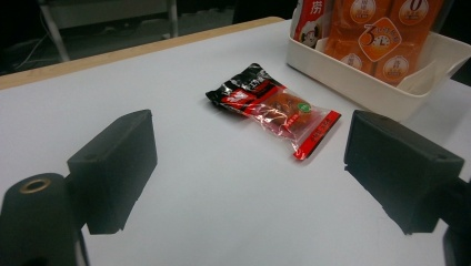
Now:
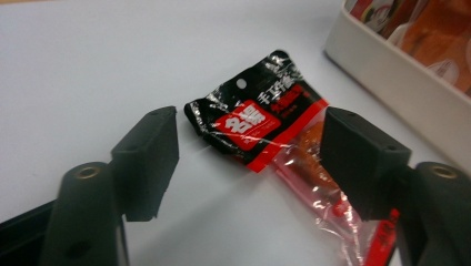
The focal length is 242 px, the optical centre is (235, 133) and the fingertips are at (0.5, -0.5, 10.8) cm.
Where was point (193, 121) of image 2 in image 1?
[212, 100]
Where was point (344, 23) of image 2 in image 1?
[292, 44]
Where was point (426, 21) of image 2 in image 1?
[333, 35]
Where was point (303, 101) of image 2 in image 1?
[270, 87]
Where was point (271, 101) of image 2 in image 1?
[251, 88]
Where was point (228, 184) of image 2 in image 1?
[231, 126]
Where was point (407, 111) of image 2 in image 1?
[336, 86]
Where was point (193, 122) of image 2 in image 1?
[212, 101]
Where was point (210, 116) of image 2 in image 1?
[219, 97]
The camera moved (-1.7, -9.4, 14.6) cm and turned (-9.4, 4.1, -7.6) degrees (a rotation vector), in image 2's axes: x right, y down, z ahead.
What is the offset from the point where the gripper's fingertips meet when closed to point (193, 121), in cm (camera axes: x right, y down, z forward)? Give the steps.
In image 1: (212, 100)
Lens distortion: small
Without the rotation = (212, 100) rotated by (9.4, -4.1, 7.6) degrees = (201, 54)
Shift in y = 54 - 121 = -67 px
Pixels from centre = 54 - 133 = -79 px
Depth = (focal length * move down - pixels from centre * move ahead) / shift = (242 * (-9.4) - (-79) * 14.6) / (-67) = (-2274.8 - (-1153.4)) / (-67) = -1121.4 / (-67) = 16.7 cm
Right of the camera = (x - centre x) * depth / focal length = (193 - 235) * 16.7 / 242 = -2.9 cm
Down from the camera = (y - centre y) * depth / focal length = (121 - 133) * 16.7 / 242 = -0.8 cm
From the fingertips = (right, down, depth) - fingertips = (-2.9, -0.8, 16.7) - (0.5, -0.5, 10.8) = (-3.4, -0.3, 5.9) cm
Between the fingers? no
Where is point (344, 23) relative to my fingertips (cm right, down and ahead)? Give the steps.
In image 1: (292, 44)
Lens distortion: small
Without the rotation = (292, 44) rotated by (9.4, -4.1, 7.6) degrees = (292, 6)
Shift in x = 292 - 344 = -52 px
Pixels from centre = 292 - 235 = 57 px
Depth = (focal length * move right - pixels from centre * move ahead) / shift = (242 * (-1.7) - 57 * 14.6) / (-52) = (-411.4 - 832.2) / (-52) = -1243.6 / (-52) = 23.9 cm
Right of the camera ~ 10.9 cm
Down from the camera ~ -10.9 cm
From the fingertips = (right, down, depth) - fingertips = (10.9, -10.9, 23.9) - (0.5, -0.5, 10.8) = (10.4, -10.4, 13.1) cm
Between the fingers? no
